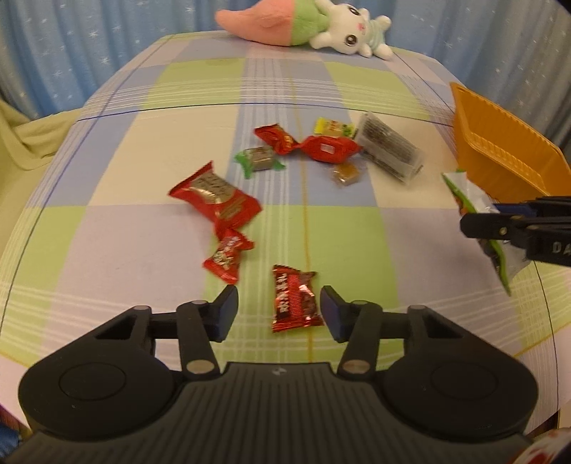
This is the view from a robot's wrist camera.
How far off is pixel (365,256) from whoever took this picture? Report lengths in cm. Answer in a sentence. The range from the camera to pixel (365,256) is 21.4 centimetres.
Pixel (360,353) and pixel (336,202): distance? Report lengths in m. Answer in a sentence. The estimated distance from pixel (336,202) to pixel (360,353) is 0.191 metres.
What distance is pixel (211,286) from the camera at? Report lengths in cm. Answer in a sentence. Seen from the camera, pixel (211,286) lies at a depth of 19.4 centimetres.
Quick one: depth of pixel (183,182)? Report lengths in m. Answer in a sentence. Relative to the camera, pixel (183,182) sits at a depth of 0.212 metres.
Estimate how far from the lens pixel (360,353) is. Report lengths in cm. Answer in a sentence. The camera is separated from pixel (360,353) by 6.5 centimetres.
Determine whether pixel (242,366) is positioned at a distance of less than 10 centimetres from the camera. Yes
